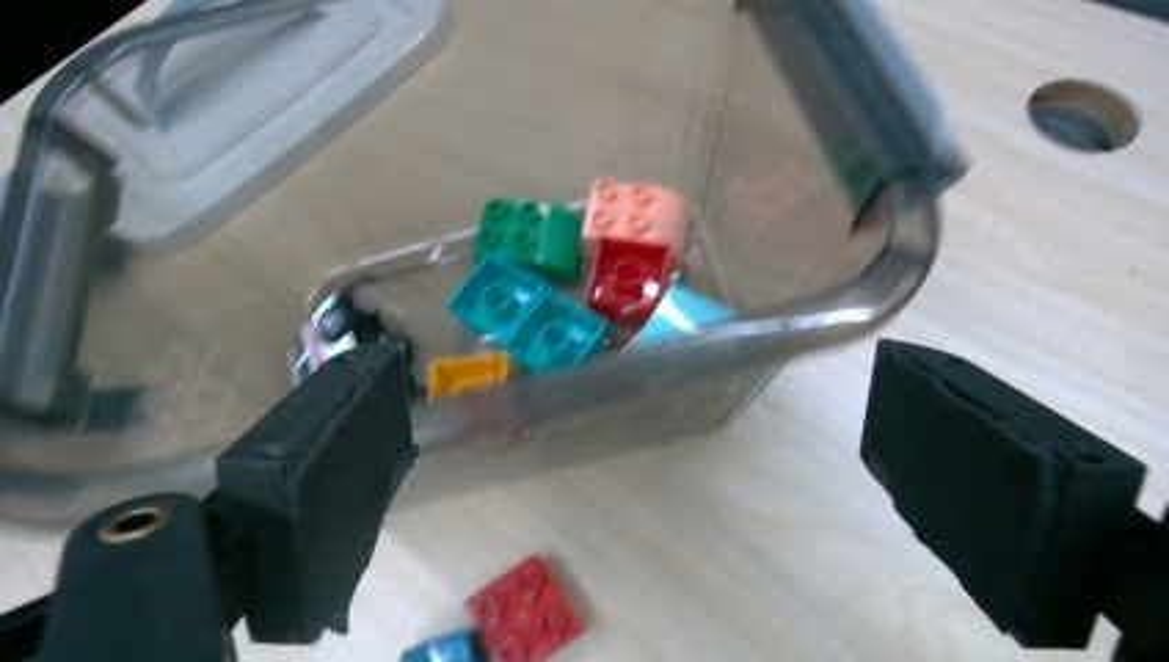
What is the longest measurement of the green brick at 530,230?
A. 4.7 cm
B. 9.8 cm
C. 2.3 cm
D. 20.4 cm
A
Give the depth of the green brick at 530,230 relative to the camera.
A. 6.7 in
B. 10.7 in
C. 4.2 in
B
